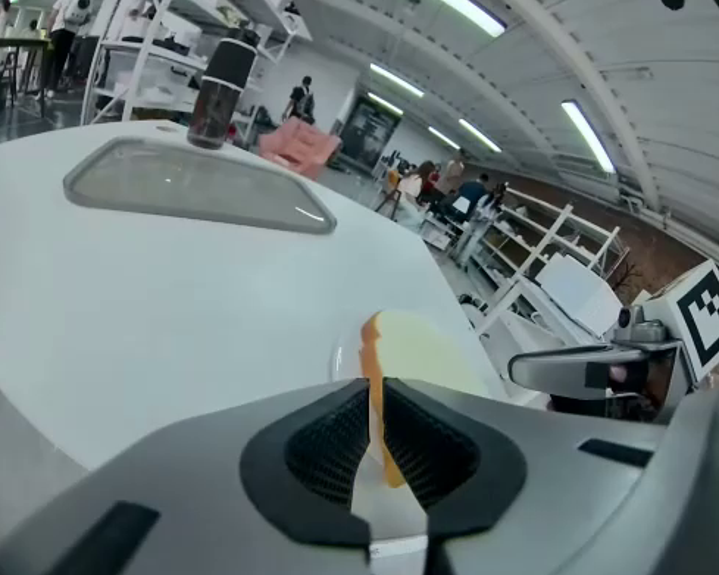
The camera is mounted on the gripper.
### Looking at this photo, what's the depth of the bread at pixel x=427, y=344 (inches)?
7.2 inches

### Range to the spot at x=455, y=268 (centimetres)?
350.4 centimetres

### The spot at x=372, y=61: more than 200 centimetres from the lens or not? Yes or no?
yes

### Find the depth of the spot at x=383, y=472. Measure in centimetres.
11.0 centimetres

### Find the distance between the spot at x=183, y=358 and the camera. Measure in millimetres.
115 millimetres

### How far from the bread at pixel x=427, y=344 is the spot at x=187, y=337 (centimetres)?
17.8 centimetres

